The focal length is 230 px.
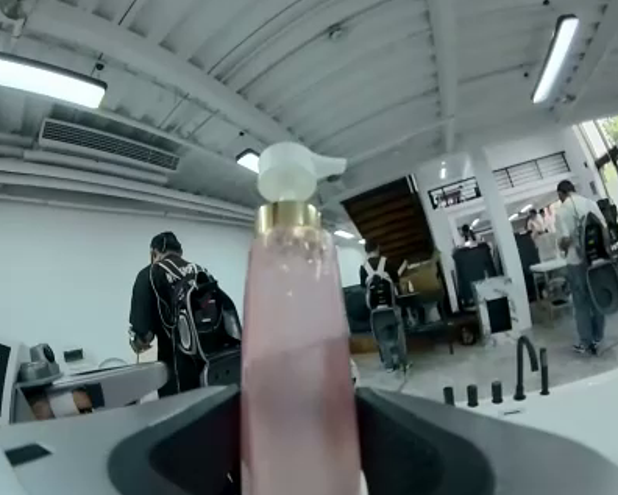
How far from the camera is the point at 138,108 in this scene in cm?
157.2

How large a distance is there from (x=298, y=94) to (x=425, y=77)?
1266mm

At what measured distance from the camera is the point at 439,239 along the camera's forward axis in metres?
3.587

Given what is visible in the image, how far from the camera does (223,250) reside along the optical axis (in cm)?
340.9

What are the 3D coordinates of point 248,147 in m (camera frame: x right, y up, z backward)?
(-0.670, 1.140, -2.556)

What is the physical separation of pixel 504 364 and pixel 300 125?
3.328 meters

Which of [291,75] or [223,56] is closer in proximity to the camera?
[223,56]

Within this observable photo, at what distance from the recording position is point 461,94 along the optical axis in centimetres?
223.7

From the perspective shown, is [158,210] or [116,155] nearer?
[116,155]

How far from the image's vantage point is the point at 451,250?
3.515m

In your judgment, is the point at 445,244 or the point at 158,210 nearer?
the point at 158,210

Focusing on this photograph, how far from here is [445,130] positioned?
2.778 m

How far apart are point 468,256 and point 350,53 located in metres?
3.094

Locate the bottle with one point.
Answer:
(300, 384)

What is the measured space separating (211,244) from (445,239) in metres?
3.636

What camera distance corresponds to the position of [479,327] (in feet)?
8.875

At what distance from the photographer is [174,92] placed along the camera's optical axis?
158.3 centimetres

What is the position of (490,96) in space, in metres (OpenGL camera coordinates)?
(2.195, 1.890, -2.246)
